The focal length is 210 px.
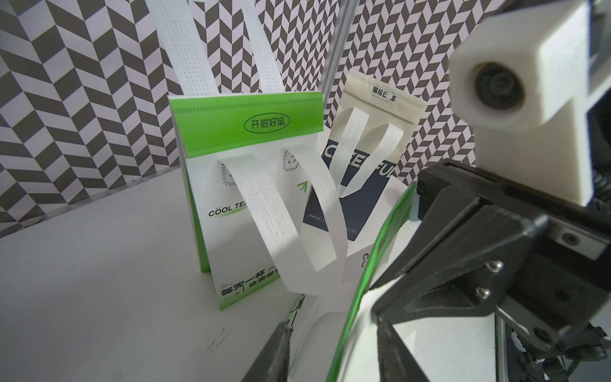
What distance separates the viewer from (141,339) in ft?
0.844

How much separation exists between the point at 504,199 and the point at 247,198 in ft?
0.504

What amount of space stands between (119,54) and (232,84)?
184mm

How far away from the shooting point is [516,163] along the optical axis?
10.9 cm

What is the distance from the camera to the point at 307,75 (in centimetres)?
62.1

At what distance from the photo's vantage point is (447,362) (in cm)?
36.8

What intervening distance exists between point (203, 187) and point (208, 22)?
1.068 feet

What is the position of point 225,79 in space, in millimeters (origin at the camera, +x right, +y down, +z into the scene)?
(-194, -229, 418)

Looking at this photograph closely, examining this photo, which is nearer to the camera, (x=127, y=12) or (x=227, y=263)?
(x=227, y=263)

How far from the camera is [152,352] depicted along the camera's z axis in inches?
9.98

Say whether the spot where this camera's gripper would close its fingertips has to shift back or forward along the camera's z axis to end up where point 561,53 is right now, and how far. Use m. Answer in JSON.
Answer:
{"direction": "back", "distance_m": 0.032}

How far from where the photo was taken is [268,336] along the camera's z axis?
30.3 cm

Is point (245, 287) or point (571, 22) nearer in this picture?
point (571, 22)

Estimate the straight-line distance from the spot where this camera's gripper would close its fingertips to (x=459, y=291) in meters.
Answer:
0.086

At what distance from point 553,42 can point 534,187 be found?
0.073m

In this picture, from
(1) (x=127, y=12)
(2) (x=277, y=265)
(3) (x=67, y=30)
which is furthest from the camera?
(1) (x=127, y=12)

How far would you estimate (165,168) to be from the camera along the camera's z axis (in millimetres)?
423

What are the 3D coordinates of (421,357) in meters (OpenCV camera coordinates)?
(0.162, 0.240, 0.358)

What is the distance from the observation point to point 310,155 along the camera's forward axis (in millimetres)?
196

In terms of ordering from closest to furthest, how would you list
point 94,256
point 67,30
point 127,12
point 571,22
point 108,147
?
1. point 571,22
2. point 67,30
3. point 127,12
4. point 94,256
5. point 108,147

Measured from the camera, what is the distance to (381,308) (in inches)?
4.21

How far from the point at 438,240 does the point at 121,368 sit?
0.348 m

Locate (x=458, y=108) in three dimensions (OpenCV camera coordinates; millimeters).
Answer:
(58, -40, 94)

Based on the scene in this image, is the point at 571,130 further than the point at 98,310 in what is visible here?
No

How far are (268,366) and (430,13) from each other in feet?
2.310

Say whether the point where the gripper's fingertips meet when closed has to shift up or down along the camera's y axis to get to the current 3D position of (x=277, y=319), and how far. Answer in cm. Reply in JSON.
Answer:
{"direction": "down", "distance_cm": 11.1}

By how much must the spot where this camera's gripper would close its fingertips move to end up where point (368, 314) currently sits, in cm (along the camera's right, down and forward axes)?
(2.2, 0.1, 1.2)
